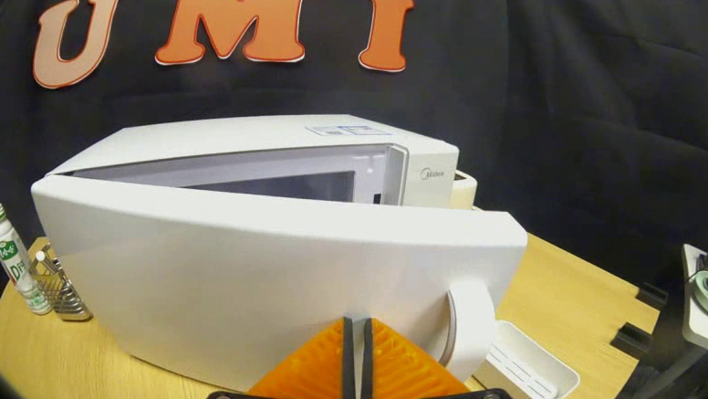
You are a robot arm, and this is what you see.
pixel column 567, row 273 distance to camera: 0.45 m
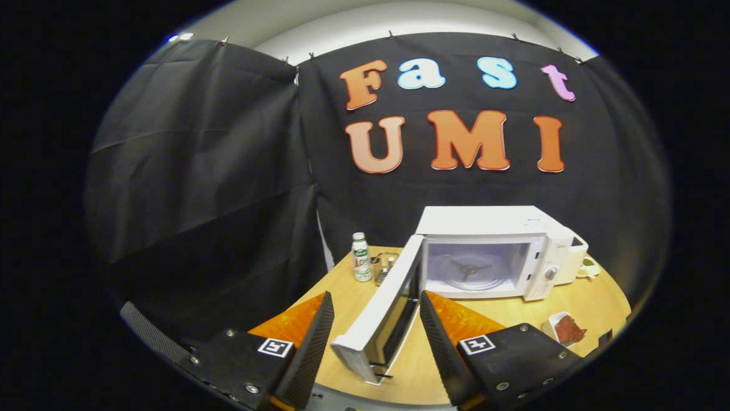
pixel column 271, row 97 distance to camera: 0.77 m
